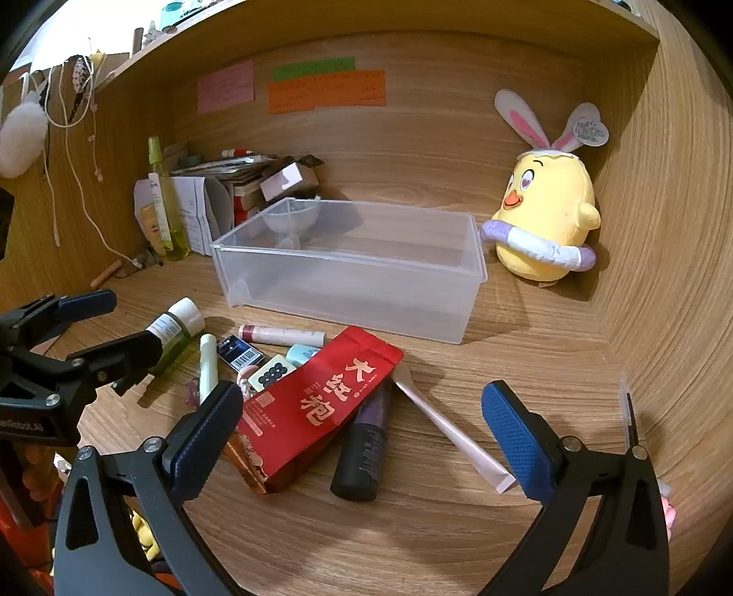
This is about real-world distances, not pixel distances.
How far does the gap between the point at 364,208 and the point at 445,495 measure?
32.3 centimetres

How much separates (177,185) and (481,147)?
0.481 meters

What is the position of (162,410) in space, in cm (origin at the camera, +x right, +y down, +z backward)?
(-16.6, 8.9, -18.2)

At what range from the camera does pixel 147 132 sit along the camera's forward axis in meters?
0.374

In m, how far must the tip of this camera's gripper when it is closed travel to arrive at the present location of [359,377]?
0.053

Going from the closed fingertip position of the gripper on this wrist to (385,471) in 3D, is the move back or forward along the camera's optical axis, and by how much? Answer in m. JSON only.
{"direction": "forward", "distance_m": 0.025}

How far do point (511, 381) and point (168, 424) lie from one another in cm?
28.4

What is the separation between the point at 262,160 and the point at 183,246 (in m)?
0.202

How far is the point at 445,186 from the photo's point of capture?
0.412 meters

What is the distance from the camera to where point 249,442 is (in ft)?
0.464

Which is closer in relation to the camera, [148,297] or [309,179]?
[148,297]

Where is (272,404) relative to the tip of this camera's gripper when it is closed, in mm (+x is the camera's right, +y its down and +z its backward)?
(-57, 27, -36)

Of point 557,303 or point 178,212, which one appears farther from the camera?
point 178,212

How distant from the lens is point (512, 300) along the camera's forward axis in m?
0.300

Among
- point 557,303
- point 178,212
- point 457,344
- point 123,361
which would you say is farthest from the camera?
point 178,212

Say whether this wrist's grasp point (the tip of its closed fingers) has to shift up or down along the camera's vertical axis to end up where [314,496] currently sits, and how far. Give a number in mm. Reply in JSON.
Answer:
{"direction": "down", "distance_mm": 80}

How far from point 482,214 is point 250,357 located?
0.399m

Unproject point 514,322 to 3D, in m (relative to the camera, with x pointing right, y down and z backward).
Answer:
(0.162, 0.019, -0.269)

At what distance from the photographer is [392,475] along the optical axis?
0.152m

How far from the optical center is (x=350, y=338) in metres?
0.210

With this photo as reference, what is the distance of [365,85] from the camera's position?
0.344 meters

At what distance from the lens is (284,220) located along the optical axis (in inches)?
14.78

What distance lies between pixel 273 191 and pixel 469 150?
31.2 centimetres

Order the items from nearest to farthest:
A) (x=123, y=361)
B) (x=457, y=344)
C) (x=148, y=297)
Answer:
(x=123, y=361), (x=457, y=344), (x=148, y=297)

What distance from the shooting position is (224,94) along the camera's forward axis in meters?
0.385

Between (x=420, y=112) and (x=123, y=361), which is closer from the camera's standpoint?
(x=123, y=361)

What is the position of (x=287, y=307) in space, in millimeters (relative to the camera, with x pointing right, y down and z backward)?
(-74, 3, -278)
